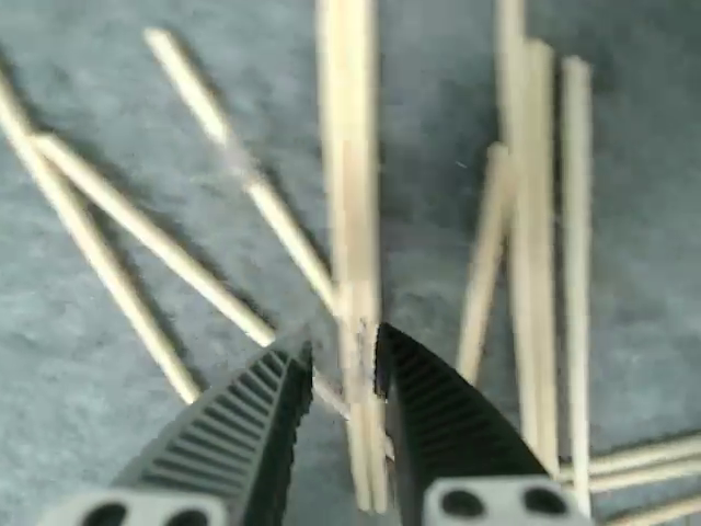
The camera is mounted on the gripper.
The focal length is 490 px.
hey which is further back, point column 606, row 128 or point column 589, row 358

point column 589, row 358

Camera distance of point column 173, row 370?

16.4 cm

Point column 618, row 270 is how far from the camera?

14.9 cm

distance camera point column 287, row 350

11.6 cm

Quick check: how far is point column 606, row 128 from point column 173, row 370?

14.8 cm

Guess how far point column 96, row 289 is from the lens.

15.4 cm

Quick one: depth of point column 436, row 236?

14.4 cm

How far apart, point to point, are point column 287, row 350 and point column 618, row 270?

10.3 cm

